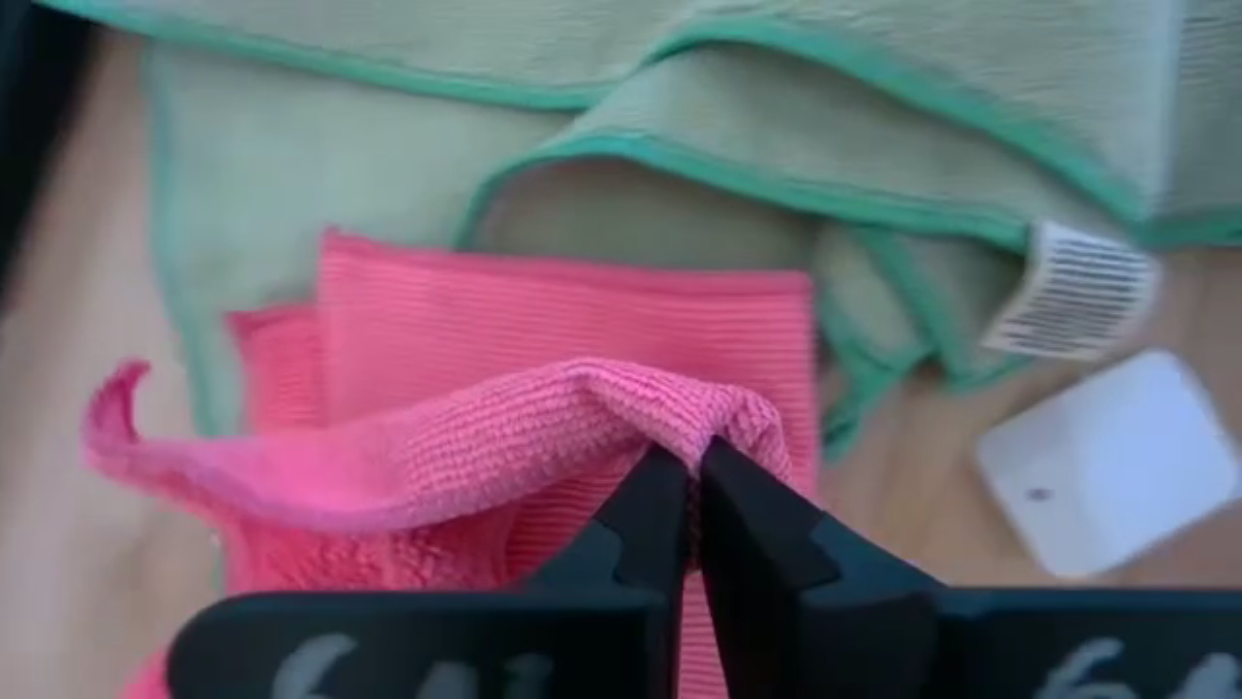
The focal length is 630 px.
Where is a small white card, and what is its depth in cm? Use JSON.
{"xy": [1111, 463], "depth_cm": 13.5}
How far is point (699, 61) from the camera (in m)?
0.132
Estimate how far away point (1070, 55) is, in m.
0.123
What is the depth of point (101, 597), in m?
0.187
